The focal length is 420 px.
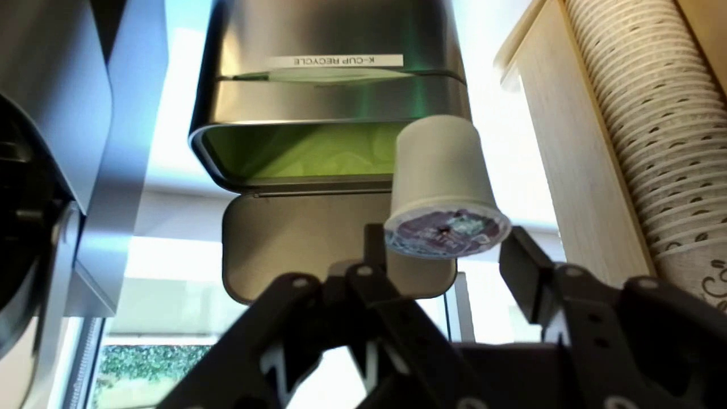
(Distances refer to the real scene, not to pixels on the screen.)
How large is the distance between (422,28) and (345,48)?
0.07 metres

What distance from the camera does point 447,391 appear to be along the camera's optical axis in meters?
0.07

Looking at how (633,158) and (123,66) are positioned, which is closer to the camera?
(123,66)

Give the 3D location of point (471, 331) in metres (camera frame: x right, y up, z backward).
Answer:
(0.292, -0.352, -1.169)

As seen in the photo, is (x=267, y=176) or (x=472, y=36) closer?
(x=267, y=176)

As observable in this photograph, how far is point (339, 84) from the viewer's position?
0.34 meters

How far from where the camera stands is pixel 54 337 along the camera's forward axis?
0.24 m

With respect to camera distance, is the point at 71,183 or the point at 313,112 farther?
the point at 313,112

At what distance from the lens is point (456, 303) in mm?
1181

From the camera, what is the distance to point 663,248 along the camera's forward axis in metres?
0.31

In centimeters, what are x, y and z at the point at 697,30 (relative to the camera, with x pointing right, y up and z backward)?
(27.9, 14.8, -35.1)

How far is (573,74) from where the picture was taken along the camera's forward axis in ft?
1.34

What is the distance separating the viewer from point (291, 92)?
1.117 ft

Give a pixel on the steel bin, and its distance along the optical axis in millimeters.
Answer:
(335, 34), 364 millimeters

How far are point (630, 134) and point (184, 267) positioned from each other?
97.6 cm

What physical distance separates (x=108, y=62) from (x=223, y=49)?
113 mm

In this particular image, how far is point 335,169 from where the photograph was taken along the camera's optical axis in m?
0.43

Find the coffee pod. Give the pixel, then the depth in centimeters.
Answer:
[440, 165], 16.2 centimeters
